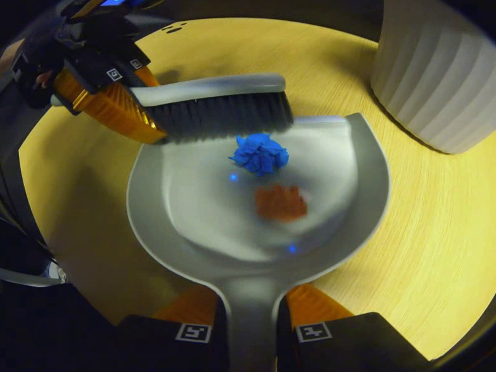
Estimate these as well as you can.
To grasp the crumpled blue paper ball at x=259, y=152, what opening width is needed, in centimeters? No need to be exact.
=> 5
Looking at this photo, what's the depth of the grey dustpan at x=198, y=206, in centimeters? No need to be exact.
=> 17
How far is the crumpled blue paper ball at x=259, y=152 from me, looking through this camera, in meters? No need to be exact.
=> 0.17
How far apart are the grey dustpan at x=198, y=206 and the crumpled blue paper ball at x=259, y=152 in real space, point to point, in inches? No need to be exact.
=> 3
